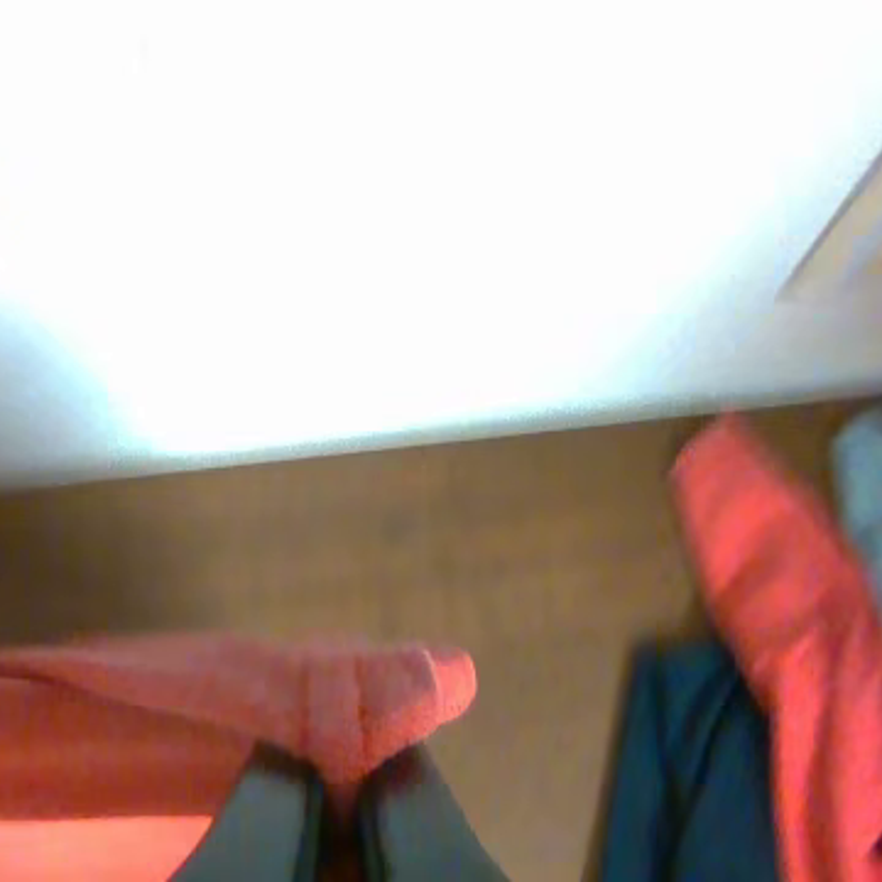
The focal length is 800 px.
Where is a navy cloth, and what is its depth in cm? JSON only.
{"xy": [689, 831], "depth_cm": 42.5}
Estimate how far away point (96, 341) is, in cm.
43.6
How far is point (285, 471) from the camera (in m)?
0.560
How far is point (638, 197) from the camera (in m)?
0.394
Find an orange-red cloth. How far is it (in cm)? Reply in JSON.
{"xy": [787, 589], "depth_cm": 48.7}
